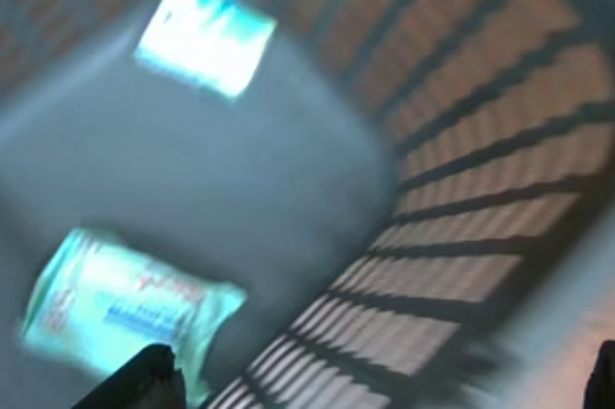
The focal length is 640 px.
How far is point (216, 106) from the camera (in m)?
0.445
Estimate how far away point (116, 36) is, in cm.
43.2
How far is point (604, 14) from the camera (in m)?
0.251
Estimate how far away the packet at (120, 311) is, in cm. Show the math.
True span ≈ 11.1 cm
Endpoints: (37, 280), (209, 345)
Apparent span = sqrt((209 - 37)^2 + (345 - 280)^2) = 184 px
Distance from the camera = focal length * true span / apparent span = 640 * 11.1 / 184 = 38.6 cm
